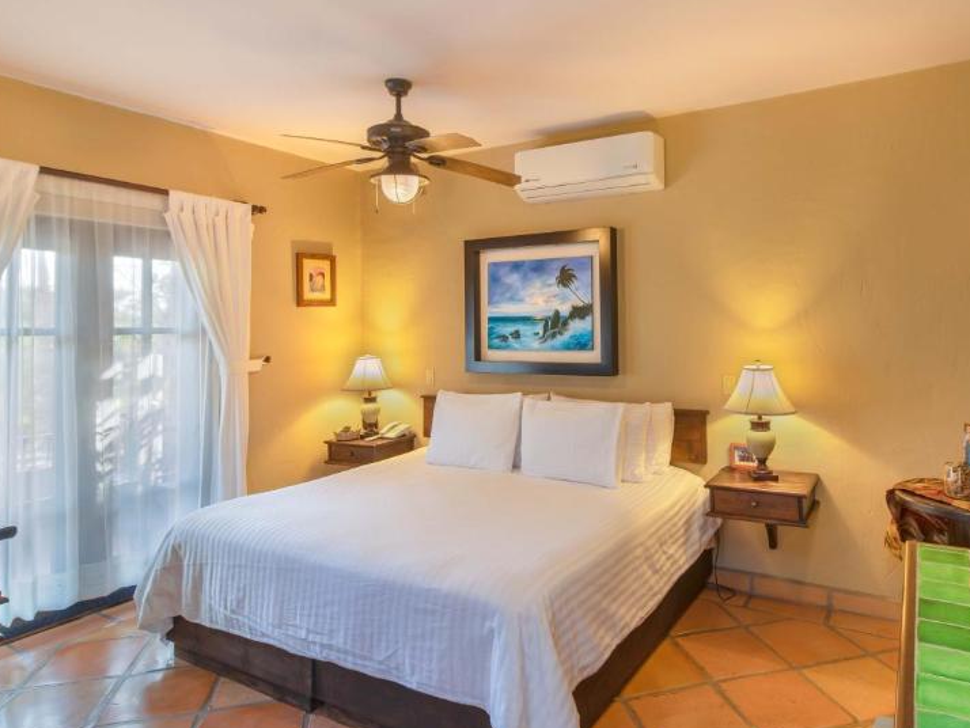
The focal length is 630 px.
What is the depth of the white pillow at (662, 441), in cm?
334.6
